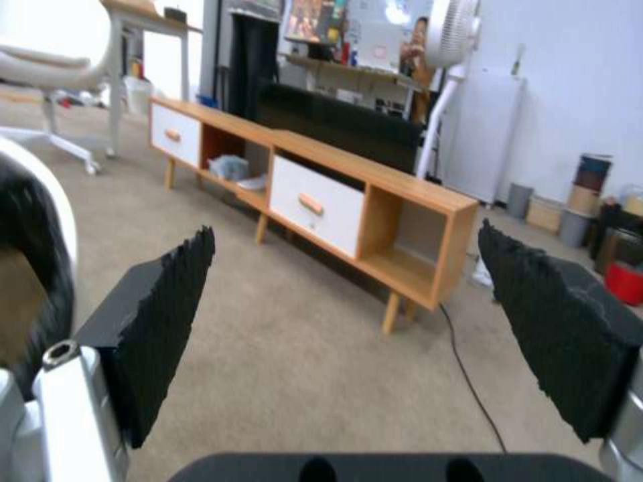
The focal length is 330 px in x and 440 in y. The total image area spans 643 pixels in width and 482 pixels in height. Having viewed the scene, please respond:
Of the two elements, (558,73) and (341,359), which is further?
(558,73)

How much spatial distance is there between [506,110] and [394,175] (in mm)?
2775

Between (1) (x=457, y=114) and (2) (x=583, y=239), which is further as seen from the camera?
(1) (x=457, y=114)

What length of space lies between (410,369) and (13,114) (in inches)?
126.46

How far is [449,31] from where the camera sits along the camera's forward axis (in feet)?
4.85

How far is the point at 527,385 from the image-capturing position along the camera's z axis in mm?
1081

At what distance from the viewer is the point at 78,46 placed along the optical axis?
173.0 centimetres

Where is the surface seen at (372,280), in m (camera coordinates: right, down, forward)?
(0.227, 0.125, 1.478)

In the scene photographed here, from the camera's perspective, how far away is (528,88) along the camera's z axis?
337.4 cm

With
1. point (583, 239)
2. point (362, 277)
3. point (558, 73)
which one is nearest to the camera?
point (362, 277)

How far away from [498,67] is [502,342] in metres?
3.04

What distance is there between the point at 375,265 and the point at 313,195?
317mm

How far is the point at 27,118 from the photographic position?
2.47 metres

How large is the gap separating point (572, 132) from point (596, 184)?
27.52 inches

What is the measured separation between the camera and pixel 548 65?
3.25 m

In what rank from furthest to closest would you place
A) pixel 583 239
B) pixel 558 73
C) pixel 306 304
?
pixel 558 73, pixel 583 239, pixel 306 304

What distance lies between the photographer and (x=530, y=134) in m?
3.44

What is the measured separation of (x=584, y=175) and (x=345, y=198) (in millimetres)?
2718

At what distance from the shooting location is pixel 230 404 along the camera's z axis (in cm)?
78.2

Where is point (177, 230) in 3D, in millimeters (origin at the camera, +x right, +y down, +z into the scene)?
(-656, -46, 1466)

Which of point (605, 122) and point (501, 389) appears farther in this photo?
point (605, 122)

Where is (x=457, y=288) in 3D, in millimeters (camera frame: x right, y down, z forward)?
(655, 163, 1584)

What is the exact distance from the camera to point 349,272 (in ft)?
4.90
